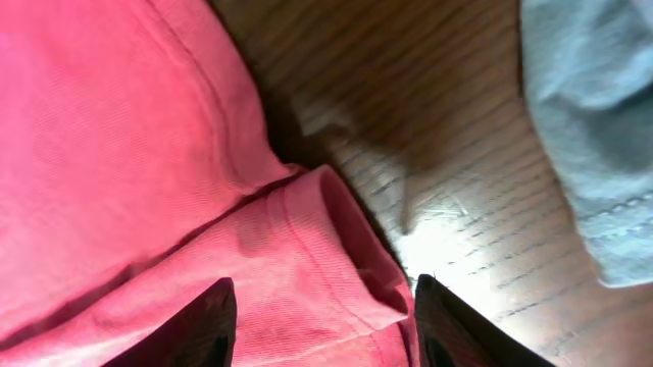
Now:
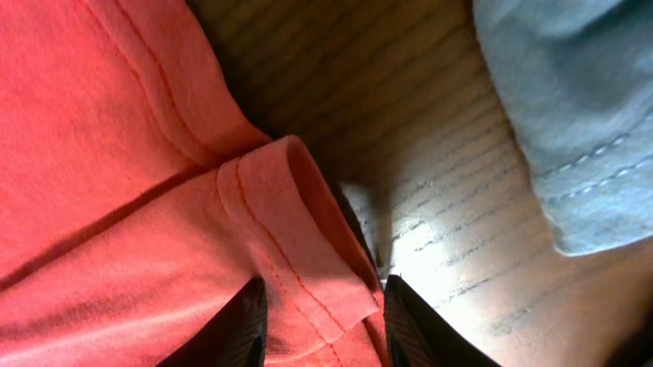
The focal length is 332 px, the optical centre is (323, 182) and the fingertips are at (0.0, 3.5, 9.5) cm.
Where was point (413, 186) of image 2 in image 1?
[469, 219]
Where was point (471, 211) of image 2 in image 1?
[520, 243]
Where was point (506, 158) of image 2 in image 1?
[552, 200]
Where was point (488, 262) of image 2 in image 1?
[535, 288]
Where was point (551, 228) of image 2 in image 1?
[593, 263]
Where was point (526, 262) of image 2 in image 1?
[572, 290]
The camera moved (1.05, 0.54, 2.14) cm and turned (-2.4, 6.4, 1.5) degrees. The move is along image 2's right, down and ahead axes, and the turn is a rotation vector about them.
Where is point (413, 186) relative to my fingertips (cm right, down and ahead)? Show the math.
Match in image 1: (469, 219)
Lens distortion: small
Corrected for the turn = (469, 219) rotated by (2.4, -6.4, -1.5) degrees = (427, 201)
Parallax in y = 201 - 186 = 15 px
Pixels from centre = 201 - 182 = 19 px
Depth = (focal length * move down - pixels from centre * move ahead) / parallax = (332 * 0.54 - 19 * 2.14) / 15 = (179.28 - 40.66) / 15 = 138.62 / 15 = 9.2 cm
Right of the camera = (x - centre x) * depth / focal length = (413 - 323) * 9.2 / 332 = 2.5 cm
Down from the camera = (y - centre y) * depth / focal length = (186 - 182) * 9.2 / 332 = 0.1 cm
From the fingertips = (right, down, depth) - fingertips = (2.5, 0.1, 9.2) - (0.0, 3.5, 9.5) = (2.5, -3.4, -0.3) cm
Between the fingers? no
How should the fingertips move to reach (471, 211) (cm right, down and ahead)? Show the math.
Match in image 1: (520, 243)
Lens distortion: small
Corrected for the turn = (520, 243) rotated by (2.4, -6.4, -1.5) degrees = (473, 221)
Parallax in y = 221 - 211 = 10 px
Pixels from centre = 221 - 182 = 39 px
Depth = (focal length * move down - pixels from centre * move ahead) / parallax = (332 * 0.54 - 39 * 2.14) / 10 = (179.28 - 83.46) / 10 = 95.82 / 10 = 9.6 cm
Right of the camera = (x - centre x) * depth / focal length = (471 - 323) * 9.6 / 332 = 4.3 cm
Down from the camera = (y - centre y) * depth / focal length = (211 - 182) * 9.6 / 332 = 0.8 cm
From the fingertips = (right, down, depth) - fingertips = (4.3, 0.8, 9.6) - (0.0, 3.5, 9.5) = (4.3, -2.7, 0.1) cm
Between the fingers? no
